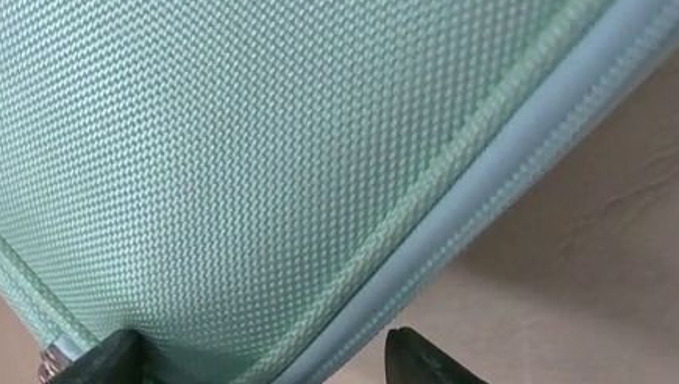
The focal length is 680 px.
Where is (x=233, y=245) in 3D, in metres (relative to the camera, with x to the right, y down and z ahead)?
(-0.021, 0.010, 0.129)

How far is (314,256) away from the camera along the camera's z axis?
0.127m

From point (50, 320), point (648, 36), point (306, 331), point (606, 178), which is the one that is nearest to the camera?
point (648, 36)

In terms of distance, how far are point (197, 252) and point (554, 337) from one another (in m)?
0.115

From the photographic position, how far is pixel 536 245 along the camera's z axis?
0.197m

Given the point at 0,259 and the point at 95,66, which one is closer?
the point at 95,66

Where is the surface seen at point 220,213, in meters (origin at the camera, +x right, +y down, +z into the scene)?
(-0.023, 0.004, 0.129)

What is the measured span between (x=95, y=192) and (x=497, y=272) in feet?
0.386

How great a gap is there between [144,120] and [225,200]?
0.072 ft

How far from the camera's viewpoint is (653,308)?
18.8cm

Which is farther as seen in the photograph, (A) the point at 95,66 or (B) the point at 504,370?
(B) the point at 504,370

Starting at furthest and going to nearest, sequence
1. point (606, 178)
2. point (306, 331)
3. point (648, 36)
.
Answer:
point (606, 178), point (306, 331), point (648, 36)

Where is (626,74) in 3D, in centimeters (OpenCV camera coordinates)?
(4.3, -1.7, 11.0)

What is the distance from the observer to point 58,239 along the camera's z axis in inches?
5.73

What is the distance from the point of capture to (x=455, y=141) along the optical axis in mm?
118

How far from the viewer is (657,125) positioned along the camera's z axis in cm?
18.3

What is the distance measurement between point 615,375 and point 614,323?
15mm

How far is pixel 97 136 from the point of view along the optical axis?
5.26 inches

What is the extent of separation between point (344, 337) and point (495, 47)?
2.24 inches

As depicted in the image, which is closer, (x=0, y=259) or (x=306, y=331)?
(x=306, y=331)

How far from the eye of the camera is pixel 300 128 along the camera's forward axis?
12.2cm

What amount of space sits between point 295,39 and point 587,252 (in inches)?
4.43

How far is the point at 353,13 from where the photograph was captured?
0.386 feet
